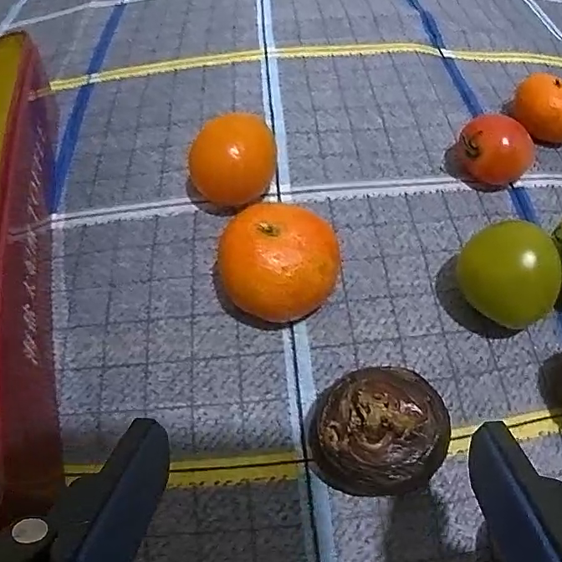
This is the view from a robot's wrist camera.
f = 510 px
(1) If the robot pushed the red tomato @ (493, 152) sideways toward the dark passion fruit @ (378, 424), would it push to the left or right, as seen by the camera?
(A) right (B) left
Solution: B
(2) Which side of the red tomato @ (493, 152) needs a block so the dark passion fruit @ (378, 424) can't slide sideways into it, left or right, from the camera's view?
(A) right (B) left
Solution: B
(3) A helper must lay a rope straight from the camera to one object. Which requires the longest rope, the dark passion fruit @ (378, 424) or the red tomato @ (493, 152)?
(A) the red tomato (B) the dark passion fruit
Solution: A
